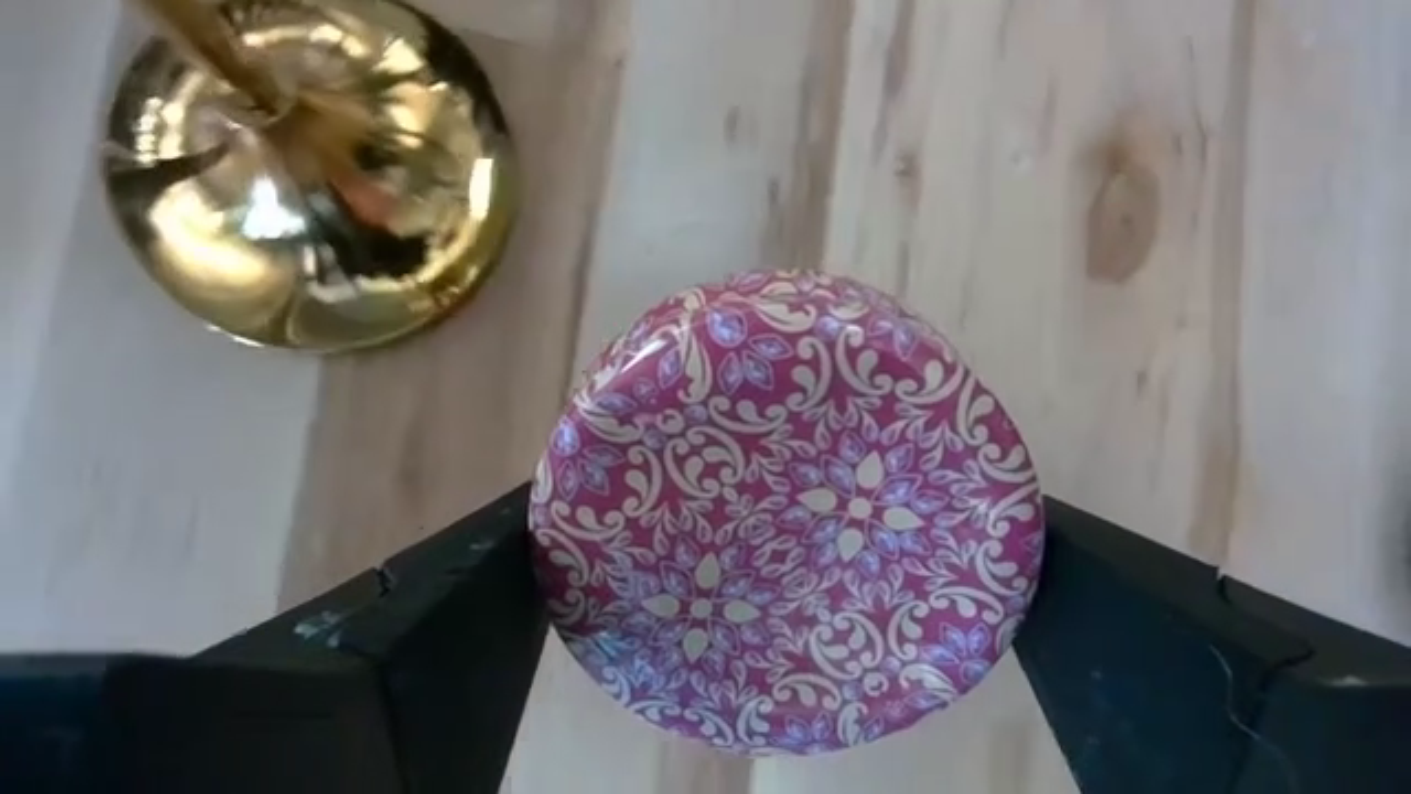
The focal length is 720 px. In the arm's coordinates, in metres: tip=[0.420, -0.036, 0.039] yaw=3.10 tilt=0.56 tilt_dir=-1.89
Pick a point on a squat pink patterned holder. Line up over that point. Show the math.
Squat pink patterned holder: at (783, 512)
Spot straight below the gripper: (776, 528)
Gap right in the picture ≈ -0.006 m
Gap up in the picture ≈ 0.002 m
Picture right, in the arm's axes = (cos(yaw), sin(yaw)) = (cos(3.10), sin(3.10)) = (-0.999, 0.042)
Picture up, in the arm's axes = (-sin(yaw), cos(yaw)) = (-0.042, -0.999)
Move = gap right * picture right + gap up * picture up = -0.006 * (-0.999, 0.042) + 0.002 * (-0.042, -0.999) = (0.006, -0.002) m
New position = tip + move = (0.420, -0.036) + (0.006, -0.002) = (0.426, -0.038) m
Length of the move = sqrt(0.006^2 + (-0.002)^2) = 0.006 m
Lined up before moving (within 0.02 m)? 0.006 < 0.02, so yes
